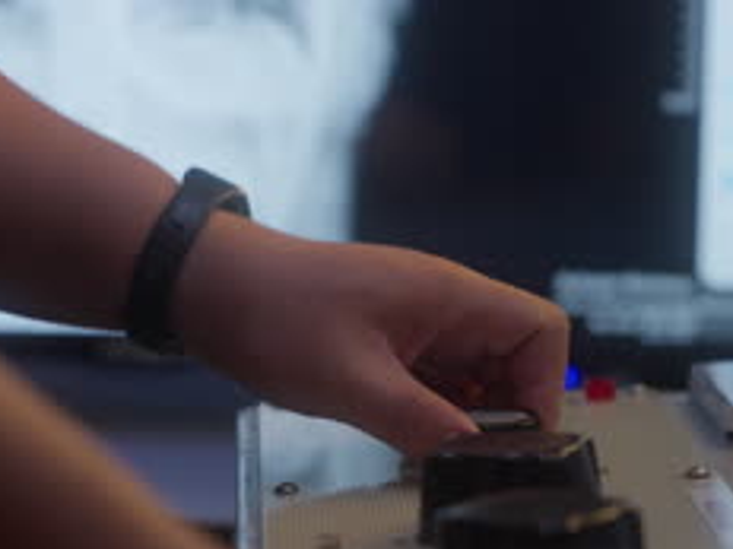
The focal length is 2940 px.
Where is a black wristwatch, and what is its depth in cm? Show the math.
Position in the image: (172, 255)
Endpoints: (138, 341), (211, 176)
Apparent size = √((211 − 138)² + (341 − 176)²) = 180 px
True size ≈ 6.0 cm
Depth = focal length × true size ÷ apparent size = 2940 × 6.0 ÷ 180 = 98.0 cm
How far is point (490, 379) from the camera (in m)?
1.021
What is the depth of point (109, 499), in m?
0.640
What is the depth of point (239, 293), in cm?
97.1
